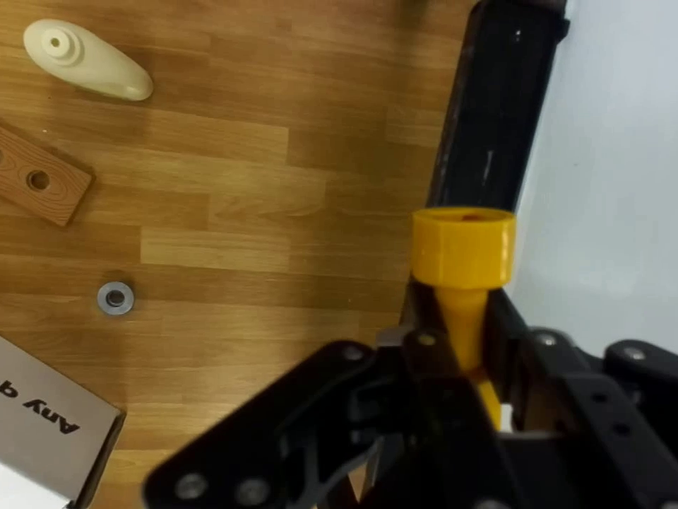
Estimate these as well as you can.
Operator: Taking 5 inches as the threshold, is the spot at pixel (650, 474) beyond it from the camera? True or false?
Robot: False
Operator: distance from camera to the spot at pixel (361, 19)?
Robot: 14.8 inches or so.
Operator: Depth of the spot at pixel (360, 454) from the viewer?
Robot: Looks like 4.7 inches.
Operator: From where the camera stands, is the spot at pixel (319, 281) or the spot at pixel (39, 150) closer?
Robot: Looks like the spot at pixel (39, 150).
